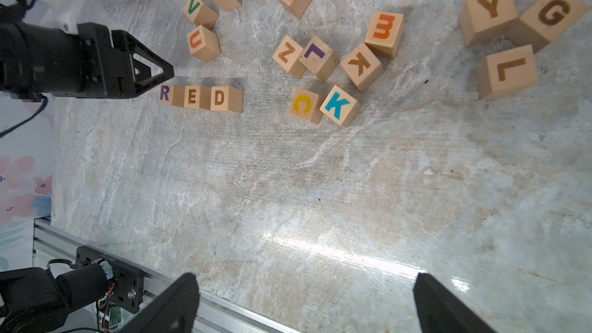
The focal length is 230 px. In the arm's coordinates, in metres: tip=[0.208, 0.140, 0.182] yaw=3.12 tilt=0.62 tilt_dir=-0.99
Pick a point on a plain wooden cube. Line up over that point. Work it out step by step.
Plain wooden cube: pixel (487, 15)
Spot straight below the gripper: (368, 209)
Offset right in the image ≈ 0.101 m
Offset up in the image ≈ 0.163 m
Image right, in the arm's axes = (cos(yaw), sin(yaw)) = (cos(3.12), sin(3.12)) = (-1.000, 0.022)
Image up, in the arm's axes = (-sin(yaw), cos(yaw)) = (-0.022, -1.000)
Move = offset right × image right + offset up × image up = 0.101 × (-1.000, 0.022) + 0.163 × (-0.022, -1.000) = (-0.105, -0.161) m
Target = tip + move = (0.208, 0.140) + (-0.105, -0.161) = (0.103, -0.021) m
Distance to move = √((-0.105)² + (-0.161)²) = 0.192 m
Lined up before the move (within 0.02 m)? 0.192 ≥ 0.02, so no
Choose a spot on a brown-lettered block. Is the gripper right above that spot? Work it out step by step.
Brown-lettered block: pixel (557, 10)
Spot straight below the gripper: (368, 209)
Offset right in the image ≈ 0.146 m
Offset up in the image ≈ 0.156 m
Image right, in the arm's axes = (cos(yaw), sin(yaw)) = (cos(3.12), sin(3.12)) = (-1.000, 0.022)
Image up, in the arm's axes = (-sin(yaw), cos(yaw)) = (-0.022, -1.000)
Move = offset right × image right + offset up × image up = 0.146 × (-1.000, 0.022) + 0.156 × (-0.022, -1.000) = (-0.149, -0.153) m
Target = tip + move = (0.208, 0.140) + (-0.149, -0.153) = (0.059, -0.013) m
Distance to move = √((-0.149)² + (-0.153)²) = 0.214 m
Lined up (within 0.02 m)? 0.214 ≥ 0.02, so no
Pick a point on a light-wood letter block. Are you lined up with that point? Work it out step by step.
Light-wood letter block: pixel (201, 39)
Spot straight below the gripper: (368, 209)
Offset right in the image ≈ -0.216 m
Offset up in the image ≈ 0.204 m
Image right, in the arm's axes = (cos(yaw), sin(yaw)) = (cos(3.12), sin(3.12)) = (-1.000, 0.022)
Image up, in the arm's axes = (-sin(yaw), cos(yaw)) = (-0.022, -1.000)
Move = offset right × image right + offset up × image up = -0.216 × (-1.000, 0.022) + 0.204 × (-0.022, -1.000) = (0.212, -0.209) m
Target = tip + move = (0.208, 0.140) + (0.212, -0.209) = (0.420, -0.069) m
Distance to move = √(0.212² + (-0.209)²) = 0.298 m
Lined up (within 0.02 m)? 0.298 ≥ 0.02, so no
